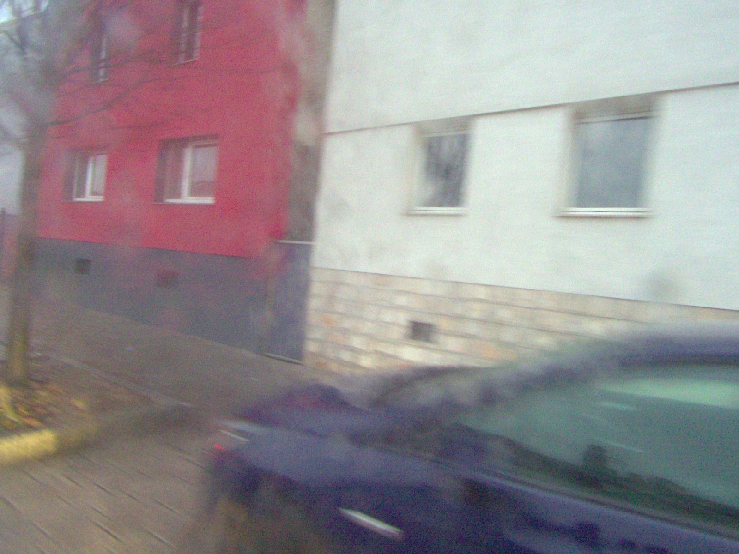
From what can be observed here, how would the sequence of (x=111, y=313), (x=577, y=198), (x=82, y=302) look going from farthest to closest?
(x=82, y=302)
(x=111, y=313)
(x=577, y=198)

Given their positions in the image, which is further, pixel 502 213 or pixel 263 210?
pixel 263 210

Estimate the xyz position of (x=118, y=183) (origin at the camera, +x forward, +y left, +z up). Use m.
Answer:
(9.70, 5.21, 1.87)

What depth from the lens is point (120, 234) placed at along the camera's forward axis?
31.4 ft

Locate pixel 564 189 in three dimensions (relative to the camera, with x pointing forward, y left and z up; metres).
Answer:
(4.87, -2.10, 0.91)

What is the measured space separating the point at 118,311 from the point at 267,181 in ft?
15.1

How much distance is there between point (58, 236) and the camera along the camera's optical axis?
10917mm

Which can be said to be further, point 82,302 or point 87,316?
point 82,302

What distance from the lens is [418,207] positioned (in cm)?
612

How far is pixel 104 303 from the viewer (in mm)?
9770

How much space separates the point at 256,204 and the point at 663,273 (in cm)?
579

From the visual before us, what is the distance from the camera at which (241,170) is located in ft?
25.5

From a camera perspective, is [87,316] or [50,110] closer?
[50,110]

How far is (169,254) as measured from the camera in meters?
8.69

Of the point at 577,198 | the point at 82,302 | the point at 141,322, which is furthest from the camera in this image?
the point at 82,302

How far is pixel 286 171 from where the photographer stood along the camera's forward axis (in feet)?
24.7

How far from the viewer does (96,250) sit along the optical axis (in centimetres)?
1008

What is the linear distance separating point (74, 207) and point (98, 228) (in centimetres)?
119

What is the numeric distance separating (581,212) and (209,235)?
19.8 ft

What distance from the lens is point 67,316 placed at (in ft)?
28.9

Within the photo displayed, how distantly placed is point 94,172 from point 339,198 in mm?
7352

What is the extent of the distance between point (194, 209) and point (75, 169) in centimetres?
489

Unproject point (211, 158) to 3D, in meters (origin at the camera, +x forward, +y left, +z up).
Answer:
(8.98, 3.05, 2.20)
